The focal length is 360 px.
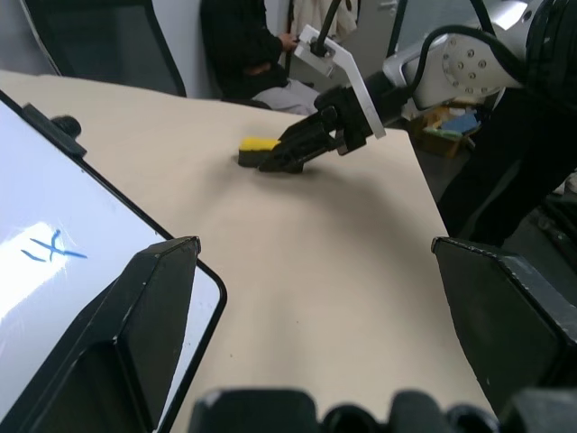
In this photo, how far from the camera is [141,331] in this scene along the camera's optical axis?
0.064m

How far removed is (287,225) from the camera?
0.308 metres

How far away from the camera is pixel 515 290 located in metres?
0.068

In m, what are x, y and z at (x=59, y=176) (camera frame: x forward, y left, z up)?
(0.160, 0.104, 0.019)

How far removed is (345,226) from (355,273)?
0.058m

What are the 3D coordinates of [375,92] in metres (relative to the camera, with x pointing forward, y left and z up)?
(0.317, -0.078, 0.112)

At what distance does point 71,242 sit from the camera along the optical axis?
147 millimetres

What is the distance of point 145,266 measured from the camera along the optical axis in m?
0.073

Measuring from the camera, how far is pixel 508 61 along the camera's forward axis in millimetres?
258

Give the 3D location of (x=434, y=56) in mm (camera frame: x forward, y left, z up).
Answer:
(297, -123, 136)

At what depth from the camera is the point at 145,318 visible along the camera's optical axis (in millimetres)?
66

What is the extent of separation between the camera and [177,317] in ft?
0.274

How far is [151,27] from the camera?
37.71 inches

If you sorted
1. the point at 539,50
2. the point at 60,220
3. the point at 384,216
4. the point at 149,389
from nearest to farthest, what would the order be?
the point at 149,389 < the point at 60,220 < the point at 539,50 < the point at 384,216

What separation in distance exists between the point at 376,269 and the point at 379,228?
0.054 metres

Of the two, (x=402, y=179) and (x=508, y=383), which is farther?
(x=402, y=179)

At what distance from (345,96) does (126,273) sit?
0.296m

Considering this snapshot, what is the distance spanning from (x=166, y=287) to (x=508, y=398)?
7.3 centimetres

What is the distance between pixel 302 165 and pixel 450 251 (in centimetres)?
28.4

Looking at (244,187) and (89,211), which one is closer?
(89,211)

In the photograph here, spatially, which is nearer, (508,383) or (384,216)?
(508,383)

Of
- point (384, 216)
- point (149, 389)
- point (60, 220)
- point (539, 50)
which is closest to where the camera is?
point (149, 389)

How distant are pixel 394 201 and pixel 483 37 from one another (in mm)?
156
